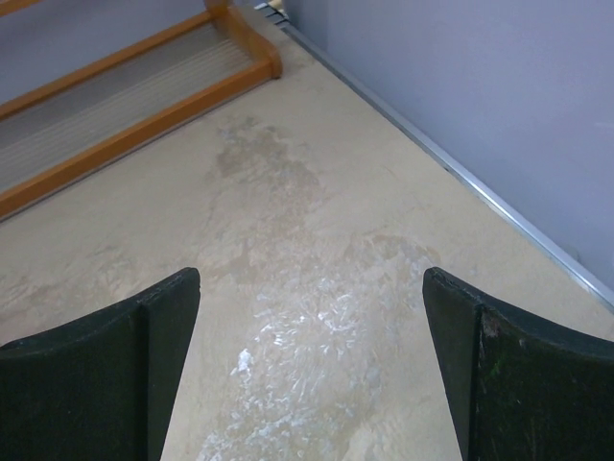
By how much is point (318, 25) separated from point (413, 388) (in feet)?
1.556

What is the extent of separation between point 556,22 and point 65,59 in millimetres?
560

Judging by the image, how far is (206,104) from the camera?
0.443m

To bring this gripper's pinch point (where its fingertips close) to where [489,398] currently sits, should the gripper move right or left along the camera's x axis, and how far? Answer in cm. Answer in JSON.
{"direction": "right", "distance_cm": 4.6}

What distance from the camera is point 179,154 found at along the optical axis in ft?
1.354

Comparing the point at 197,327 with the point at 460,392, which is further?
the point at 197,327

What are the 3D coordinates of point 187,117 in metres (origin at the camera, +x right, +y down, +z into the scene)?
(-0.148, -0.138, 0.440)

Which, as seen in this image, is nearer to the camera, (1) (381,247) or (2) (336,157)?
(1) (381,247)

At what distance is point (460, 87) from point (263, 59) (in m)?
0.239

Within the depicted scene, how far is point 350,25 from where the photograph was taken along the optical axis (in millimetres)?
450

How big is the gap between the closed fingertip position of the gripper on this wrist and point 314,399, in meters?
0.153

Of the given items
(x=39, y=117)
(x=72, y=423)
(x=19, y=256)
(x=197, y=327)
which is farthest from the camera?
(x=39, y=117)

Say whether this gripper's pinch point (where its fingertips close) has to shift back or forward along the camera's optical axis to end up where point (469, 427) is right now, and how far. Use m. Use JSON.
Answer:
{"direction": "back", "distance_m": 0.043}

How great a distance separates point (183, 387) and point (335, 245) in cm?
16.4

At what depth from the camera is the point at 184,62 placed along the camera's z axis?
50.1cm

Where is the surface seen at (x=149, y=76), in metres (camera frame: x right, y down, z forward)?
(-0.217, -0.211, 0.494)

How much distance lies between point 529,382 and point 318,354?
8.54 inches

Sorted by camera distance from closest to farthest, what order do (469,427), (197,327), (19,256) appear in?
(469,427), (197,327), (19,256)

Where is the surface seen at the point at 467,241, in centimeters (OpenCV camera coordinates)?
(13.1, 0.5, 31.8)

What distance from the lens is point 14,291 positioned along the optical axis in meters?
0.341

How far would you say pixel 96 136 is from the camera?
17.43 inches

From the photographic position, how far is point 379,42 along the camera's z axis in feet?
1.377

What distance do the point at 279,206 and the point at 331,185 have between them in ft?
0.178

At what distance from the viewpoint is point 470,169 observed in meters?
0.388

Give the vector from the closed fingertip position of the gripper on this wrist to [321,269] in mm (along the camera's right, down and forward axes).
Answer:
(8, 13, 170)

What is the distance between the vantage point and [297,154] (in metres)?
0.392

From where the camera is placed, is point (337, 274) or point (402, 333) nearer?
point (402, 333)
